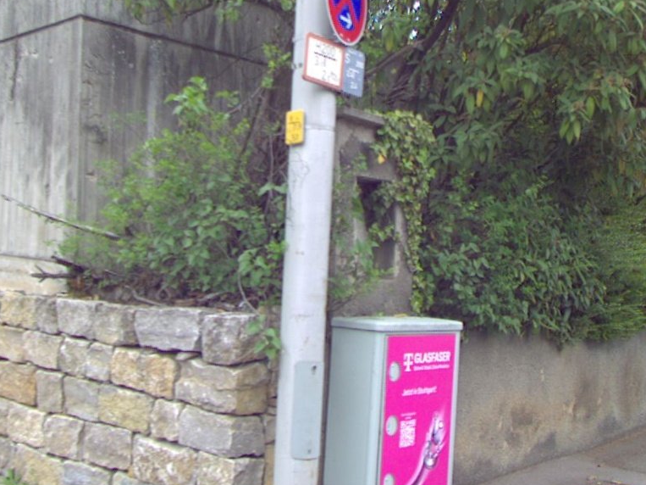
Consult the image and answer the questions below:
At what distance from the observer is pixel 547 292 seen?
5.79m

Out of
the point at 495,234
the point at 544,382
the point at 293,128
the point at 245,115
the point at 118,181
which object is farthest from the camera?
the point at 544,382

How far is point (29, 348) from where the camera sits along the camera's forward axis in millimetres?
5155

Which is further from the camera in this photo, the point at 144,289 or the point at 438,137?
the point at 438,137

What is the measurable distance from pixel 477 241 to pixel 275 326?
194 centimetres

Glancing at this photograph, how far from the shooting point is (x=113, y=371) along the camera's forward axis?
15.2 feet

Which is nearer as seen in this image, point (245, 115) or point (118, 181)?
point (245, 115)

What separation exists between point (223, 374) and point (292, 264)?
0.67 m

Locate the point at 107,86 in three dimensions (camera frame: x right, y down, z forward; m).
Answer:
(-1.50, -1.03, 5.74)

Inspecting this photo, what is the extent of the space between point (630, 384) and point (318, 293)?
14.6 ft

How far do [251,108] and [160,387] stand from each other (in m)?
1.51

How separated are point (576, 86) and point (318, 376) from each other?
223 centimetres

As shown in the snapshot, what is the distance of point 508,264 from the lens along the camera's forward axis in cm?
556

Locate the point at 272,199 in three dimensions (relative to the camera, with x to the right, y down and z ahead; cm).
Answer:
(-26, -21, 423)

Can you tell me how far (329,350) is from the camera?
4.32 metres

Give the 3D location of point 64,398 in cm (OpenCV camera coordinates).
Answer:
(-156, 90, 492)

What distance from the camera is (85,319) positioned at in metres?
4.83

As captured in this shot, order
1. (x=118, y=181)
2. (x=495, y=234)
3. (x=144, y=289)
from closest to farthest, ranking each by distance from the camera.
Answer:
(x=144, y=289)
(x=118, y=181)
(x=495, y=234)

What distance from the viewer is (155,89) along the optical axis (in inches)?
238

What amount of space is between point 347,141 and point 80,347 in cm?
195

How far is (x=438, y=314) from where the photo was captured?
448cm

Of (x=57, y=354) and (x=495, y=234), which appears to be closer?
(x=57, y=354)

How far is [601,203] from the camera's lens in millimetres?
6758
